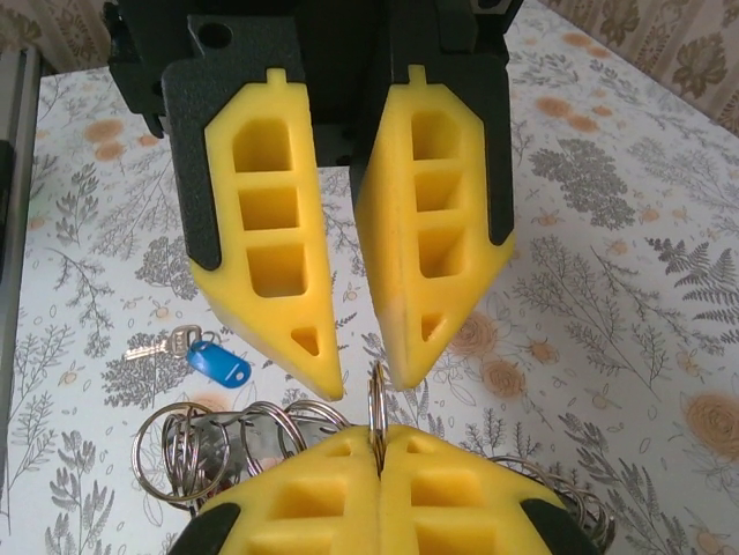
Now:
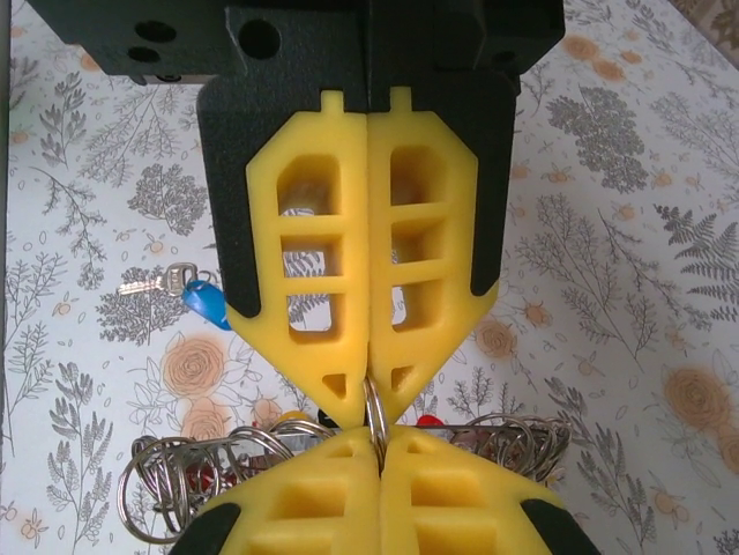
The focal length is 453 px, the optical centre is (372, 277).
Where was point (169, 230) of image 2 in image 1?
[174, 296]
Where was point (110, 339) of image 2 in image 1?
[114, 404]
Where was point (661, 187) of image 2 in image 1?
[649, 222]
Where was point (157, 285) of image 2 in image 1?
[162, 348]
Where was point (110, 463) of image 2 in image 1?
[110, 534]
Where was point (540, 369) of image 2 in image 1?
[553, 406]
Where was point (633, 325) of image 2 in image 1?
[642, 355]
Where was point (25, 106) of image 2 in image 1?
[44, 196]
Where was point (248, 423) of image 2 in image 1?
hidden
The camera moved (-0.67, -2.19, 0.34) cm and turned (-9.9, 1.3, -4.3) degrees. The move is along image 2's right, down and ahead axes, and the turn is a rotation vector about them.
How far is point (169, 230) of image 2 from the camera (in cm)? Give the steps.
Match in image 1: (174, 296)
Lens distortion: small
With the camera's turn undone = (174, 296) rotated by (9.9, -1.3, 4.3) degrees = (162, 202)
Disparity in y = 202 - 230 = -28 px
Pixels from centre = 202 - 277 = -75 px
Depth = (focal length · move down - pixels from centre · move ahead) / disparity = (453 · (-2.19) - (-75) · 0.34) / (-28) = (-992.07 - (-25.5)) / (-28) = -966.57 / (-28) = 34.5 cm
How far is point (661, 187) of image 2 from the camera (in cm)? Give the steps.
Match in image 1: (649, 222)
Lens distortion: small
With the camera's turn undone = (649, 222) rotated by (9.9, -1.3, 4.3) degrees = (650, 163)
Disparity in y = 163 - 187 = -24 px
Pixels from centre = 163 - 277 = -114 px
Depth = (focal length · move down - pixels from centre · move ahead) / disparity = (453 · (-2.19) - (-114) · 0.34) / (-24) = (-992.07 - (-38.76)) / (-24) = -953.31 / (-24) = 39.7 cm
